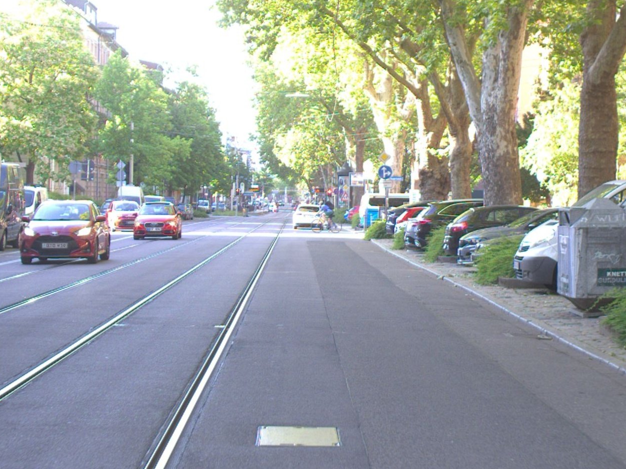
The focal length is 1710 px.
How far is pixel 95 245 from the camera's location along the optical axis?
130 feet

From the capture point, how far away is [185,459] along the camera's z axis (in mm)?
9947

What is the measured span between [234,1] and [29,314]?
3843 centimetres

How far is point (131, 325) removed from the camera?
20084 mm

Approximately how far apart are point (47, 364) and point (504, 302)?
13143 millimetres

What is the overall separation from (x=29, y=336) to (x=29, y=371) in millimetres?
3480

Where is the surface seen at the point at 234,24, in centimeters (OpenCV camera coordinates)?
(-268, -717, 5879)

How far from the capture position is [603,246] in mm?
23321

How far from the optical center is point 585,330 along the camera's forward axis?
21.0m

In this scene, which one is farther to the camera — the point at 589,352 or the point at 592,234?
the point at 592,234

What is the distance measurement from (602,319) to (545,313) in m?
1.35

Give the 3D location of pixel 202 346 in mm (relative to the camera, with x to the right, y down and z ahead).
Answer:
(-1113, 1129, 17373)

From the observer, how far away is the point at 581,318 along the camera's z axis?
2278 cm

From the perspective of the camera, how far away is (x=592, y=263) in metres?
23.3

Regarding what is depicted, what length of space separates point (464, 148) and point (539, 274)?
42.9 meters

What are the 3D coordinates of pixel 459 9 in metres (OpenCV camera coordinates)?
(4.10, -6.25, 47.87)

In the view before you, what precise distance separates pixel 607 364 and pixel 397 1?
129ft

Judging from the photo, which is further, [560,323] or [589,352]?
[560,323]

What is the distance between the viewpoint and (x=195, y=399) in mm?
12904

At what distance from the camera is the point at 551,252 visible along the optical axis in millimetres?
28498
